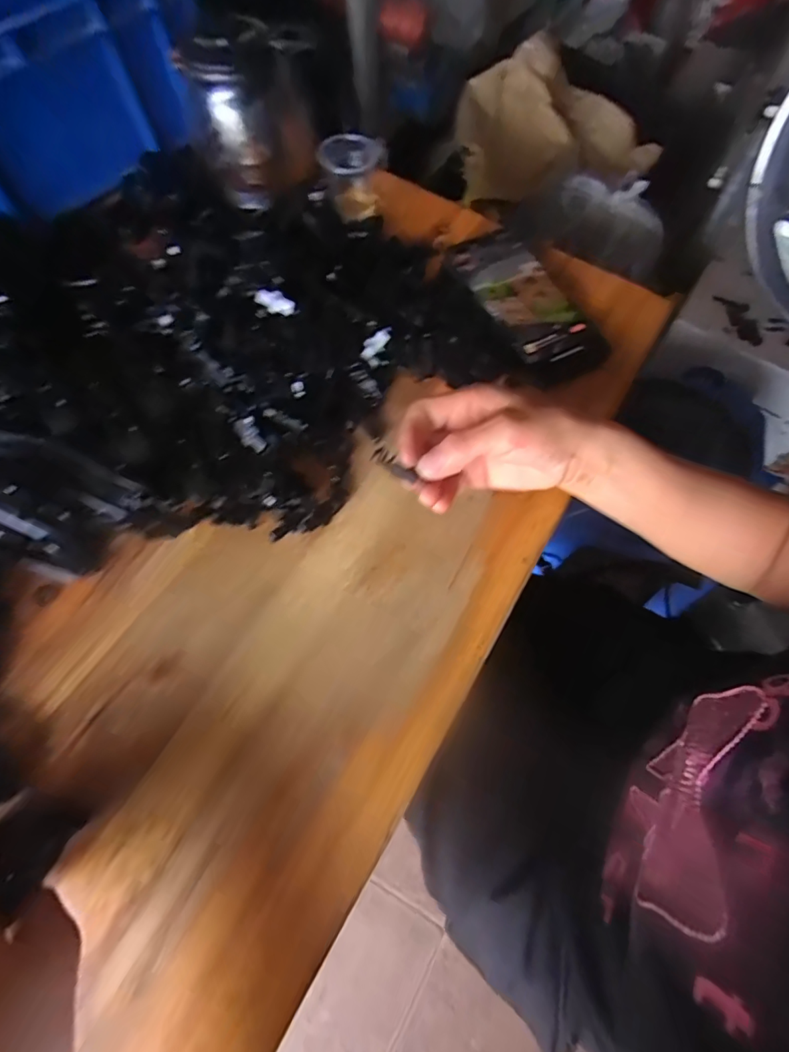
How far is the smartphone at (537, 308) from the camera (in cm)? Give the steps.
Opposite edges: (477, 236), (580, 376)
Actual size across the line of sight ~ 15.3 cm
Size in pixels = sqrt((580 - 477)**2 + (376 - 236)**2) = 174 px
Focal length ~ 470 px
Depth = focal length * actual size / size in pixels = 470 * 15.3 / 174 = 41.3 cm
